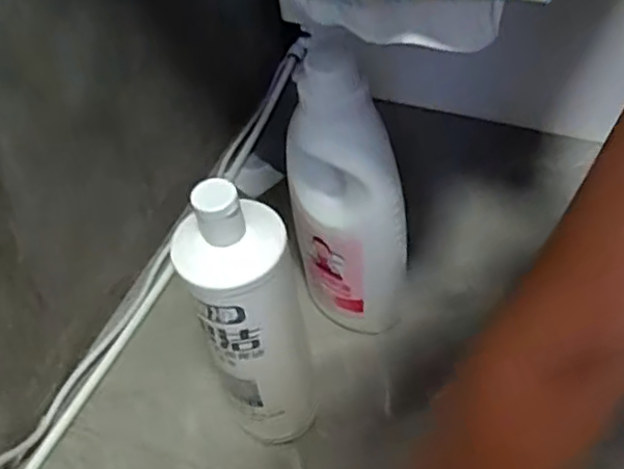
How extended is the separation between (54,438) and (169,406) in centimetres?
10.0

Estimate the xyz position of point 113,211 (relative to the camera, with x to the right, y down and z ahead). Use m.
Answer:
(-0.196, -0.022, 0.680)

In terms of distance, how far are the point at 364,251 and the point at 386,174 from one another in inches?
2.77

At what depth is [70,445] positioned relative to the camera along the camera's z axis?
1.938ft

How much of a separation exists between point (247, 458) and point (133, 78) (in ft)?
1.339

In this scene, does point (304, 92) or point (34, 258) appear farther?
point (34, 258)

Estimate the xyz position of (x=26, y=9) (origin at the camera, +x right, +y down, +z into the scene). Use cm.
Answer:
(-21.1, -16.5, 51.7)

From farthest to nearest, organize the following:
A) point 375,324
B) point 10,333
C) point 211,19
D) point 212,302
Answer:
1. point 211,19
2. point 375,324
3. point 10,333
4. point 212,302

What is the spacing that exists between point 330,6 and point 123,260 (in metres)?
0.431

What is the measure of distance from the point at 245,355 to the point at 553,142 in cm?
49.6

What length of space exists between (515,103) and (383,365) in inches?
13.60

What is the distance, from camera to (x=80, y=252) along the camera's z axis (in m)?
0.641

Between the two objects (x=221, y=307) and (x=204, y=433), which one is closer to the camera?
(x=221, y=307)

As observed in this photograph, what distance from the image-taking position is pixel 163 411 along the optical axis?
1.991 ft

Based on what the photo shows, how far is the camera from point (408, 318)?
64.0 cm

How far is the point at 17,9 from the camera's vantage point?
0.510 m

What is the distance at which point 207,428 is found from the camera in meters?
0.595

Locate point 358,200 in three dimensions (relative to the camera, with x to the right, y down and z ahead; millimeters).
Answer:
(35, -25, 503)

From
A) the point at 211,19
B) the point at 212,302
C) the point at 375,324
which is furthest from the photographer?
the point at 211,19

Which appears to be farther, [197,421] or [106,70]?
[106,70]

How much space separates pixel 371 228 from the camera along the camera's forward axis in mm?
523

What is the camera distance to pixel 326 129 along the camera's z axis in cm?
47.8

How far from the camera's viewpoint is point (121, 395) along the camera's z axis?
2.015 ft
